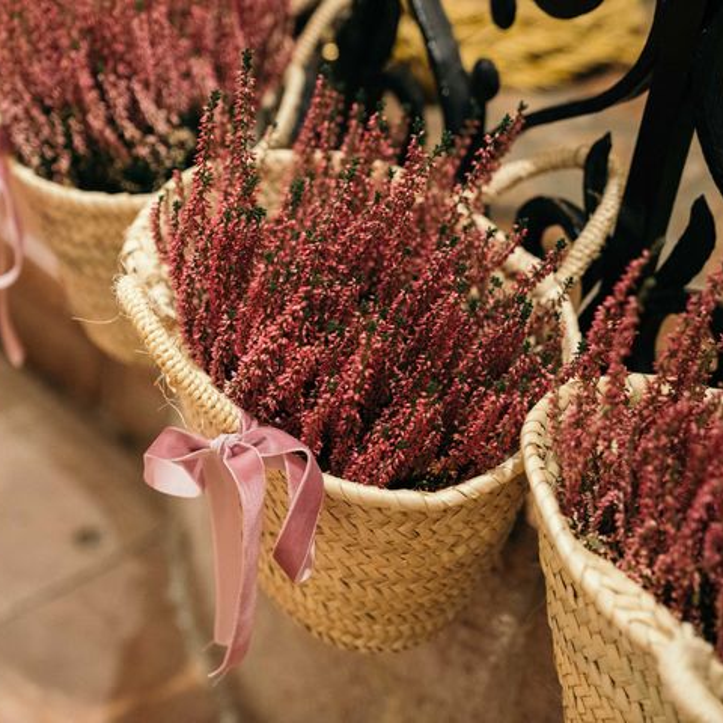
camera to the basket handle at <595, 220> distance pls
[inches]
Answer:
Close to 28.7 in.
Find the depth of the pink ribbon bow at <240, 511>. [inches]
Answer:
26.2 in or so.
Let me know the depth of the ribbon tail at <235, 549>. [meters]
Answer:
The ribbon tail at <235, 549> sits about 0.681 m away.
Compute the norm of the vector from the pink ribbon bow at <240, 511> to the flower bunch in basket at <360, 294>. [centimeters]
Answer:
Estimated: 12.1 cm.
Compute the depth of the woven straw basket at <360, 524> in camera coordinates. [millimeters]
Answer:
662 mm.
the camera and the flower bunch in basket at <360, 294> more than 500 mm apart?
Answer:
Yes.
